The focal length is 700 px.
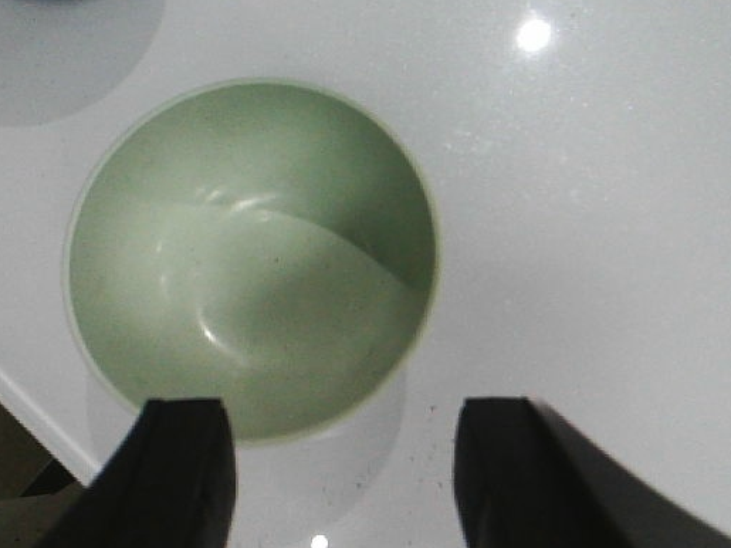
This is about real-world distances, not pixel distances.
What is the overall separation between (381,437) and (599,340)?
9.6 centimetres

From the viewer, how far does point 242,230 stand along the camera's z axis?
287mm

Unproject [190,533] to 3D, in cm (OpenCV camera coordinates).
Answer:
(-2.0, 3.0, 8.1)

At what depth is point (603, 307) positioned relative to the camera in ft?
0.948

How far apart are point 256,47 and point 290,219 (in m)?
0.092

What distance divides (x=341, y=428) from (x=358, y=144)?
4.48 inches

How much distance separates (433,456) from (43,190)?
8.22 inches

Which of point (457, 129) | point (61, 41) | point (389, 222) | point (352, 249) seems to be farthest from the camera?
point (61, 41)

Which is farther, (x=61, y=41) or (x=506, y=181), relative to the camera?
(x=61, y=41)

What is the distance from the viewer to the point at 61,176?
1.031ft

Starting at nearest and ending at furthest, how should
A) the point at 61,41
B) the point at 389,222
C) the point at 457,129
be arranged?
the point at 389,222 < the point at 457,129 < the point at 61,41

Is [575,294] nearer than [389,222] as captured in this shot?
No

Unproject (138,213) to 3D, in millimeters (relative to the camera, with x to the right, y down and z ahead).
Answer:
(-88, -23, 268)

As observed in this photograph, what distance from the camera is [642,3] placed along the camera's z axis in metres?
0.316

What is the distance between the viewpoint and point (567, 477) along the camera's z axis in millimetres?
90

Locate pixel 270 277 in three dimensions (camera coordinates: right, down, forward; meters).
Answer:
(-0.039, 0.001, 0.288)

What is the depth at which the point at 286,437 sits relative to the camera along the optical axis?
0.229 meters

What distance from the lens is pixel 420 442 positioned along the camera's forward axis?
281 millimetres

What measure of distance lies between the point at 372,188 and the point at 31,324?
0.535 feet

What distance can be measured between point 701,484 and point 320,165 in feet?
0.618

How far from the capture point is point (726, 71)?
0.308 m

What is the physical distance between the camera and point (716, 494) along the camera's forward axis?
0.894 feet

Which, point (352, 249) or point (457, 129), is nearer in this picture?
point (352, 249)
